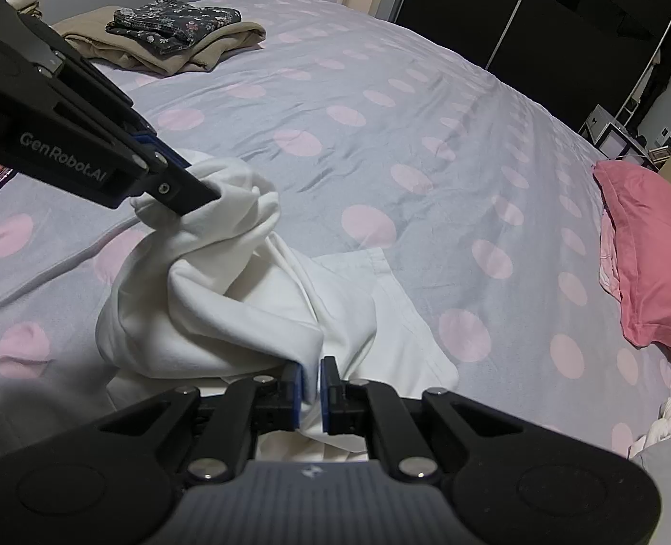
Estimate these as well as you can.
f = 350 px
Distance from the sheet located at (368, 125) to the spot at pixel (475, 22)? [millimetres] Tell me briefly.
They're about 2098 millimeters apart.
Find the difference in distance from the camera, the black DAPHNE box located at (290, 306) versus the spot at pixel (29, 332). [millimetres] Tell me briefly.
I can't answer that: there isn't a black DAPHNE box in the photo.
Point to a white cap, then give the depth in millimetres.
No white cap in view, so I can't say.
